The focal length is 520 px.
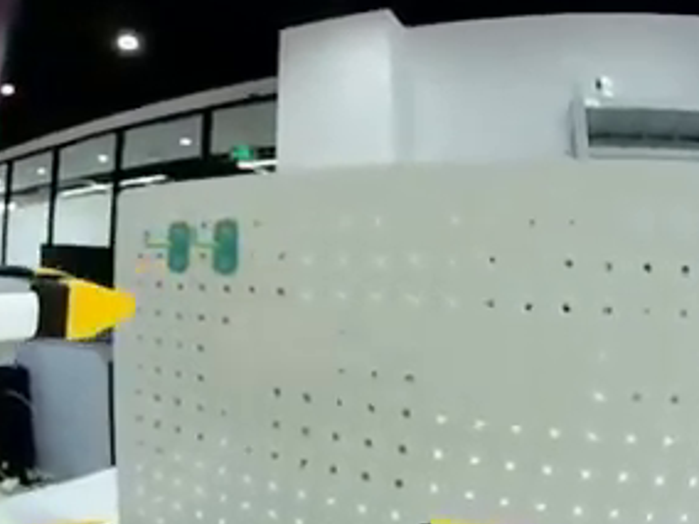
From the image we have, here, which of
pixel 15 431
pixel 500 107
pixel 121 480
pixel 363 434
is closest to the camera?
pixel 363 434

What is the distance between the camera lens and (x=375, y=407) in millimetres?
351

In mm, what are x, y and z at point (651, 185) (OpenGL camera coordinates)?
(188, 48, -280)

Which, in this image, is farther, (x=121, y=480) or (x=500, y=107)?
(x=500, y=107)

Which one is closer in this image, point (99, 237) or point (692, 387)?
point (692, 387)

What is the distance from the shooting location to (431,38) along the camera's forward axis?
288.4cm

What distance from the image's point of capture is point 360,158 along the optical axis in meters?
2.728

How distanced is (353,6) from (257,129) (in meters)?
1.278

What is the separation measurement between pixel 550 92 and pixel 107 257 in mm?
2708

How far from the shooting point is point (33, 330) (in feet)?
0.659

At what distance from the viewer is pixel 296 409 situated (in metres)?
0.376

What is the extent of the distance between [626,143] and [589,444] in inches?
101.35

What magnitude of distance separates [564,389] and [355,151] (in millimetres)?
2532

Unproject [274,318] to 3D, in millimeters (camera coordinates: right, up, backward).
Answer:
(-56, -43, -387)

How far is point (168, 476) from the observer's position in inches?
16.92

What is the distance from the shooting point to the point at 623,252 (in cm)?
28.7

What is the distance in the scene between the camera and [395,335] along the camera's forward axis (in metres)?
0.347

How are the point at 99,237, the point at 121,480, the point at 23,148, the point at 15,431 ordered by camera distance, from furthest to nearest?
1. the point at 23,148
2. the point at 99,237
3. the point at 15,431
4. the point at 121,480

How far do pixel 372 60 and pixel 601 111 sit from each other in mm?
1282

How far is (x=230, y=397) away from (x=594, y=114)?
2.138m

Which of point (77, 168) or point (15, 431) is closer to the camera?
point (15, 431)

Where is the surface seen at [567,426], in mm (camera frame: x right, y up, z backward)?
(140, -100, -296)

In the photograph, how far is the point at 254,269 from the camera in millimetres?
396
